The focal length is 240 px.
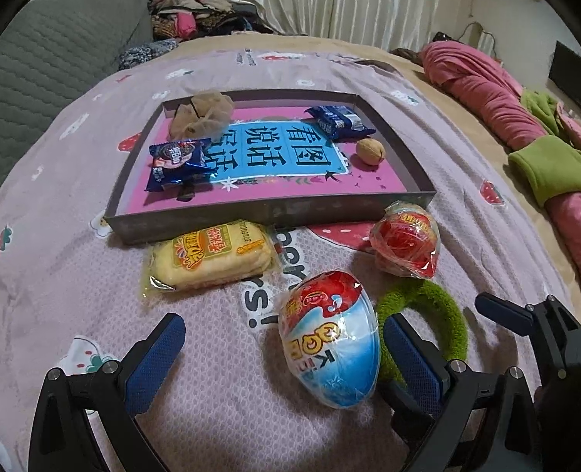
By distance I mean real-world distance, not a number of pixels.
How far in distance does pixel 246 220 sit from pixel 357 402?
0.14 m

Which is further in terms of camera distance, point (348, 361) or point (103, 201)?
point (103, 201)

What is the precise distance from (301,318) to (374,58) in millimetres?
1125

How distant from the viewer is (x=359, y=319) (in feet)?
0.32

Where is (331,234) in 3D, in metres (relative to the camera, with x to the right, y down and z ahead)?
(0.034, -0.002, 0.196)

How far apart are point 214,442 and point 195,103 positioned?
31.5 cm

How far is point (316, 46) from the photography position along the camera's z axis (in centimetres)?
79.9

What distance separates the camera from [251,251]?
6.02 inches

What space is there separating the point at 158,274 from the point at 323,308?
0.360 feet

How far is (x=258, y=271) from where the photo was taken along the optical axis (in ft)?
0.54

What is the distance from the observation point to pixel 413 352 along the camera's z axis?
77 mm

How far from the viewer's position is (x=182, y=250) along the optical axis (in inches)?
5.85

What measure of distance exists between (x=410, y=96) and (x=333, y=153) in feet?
1.24

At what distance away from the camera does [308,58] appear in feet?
1.74

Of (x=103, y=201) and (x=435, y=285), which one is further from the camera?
(x=103, y=201)

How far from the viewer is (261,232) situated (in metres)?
0.17

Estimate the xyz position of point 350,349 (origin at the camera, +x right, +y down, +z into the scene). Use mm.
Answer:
(26, 48, 90)

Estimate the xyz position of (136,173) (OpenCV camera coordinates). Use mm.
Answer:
(-164, -68, 210)

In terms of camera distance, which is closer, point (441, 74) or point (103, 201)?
point (103, 201)

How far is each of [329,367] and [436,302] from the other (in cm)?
9.5

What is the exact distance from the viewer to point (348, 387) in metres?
0.09

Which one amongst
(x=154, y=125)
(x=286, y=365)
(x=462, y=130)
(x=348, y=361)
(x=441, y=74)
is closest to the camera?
(x=348, y=361)

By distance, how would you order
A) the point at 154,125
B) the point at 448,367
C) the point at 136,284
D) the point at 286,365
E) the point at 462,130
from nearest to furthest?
1. the point at 448,367
2. the point at 286,365
3. the point at 136,284
4. the point at 154,125
5. the point at 462,130
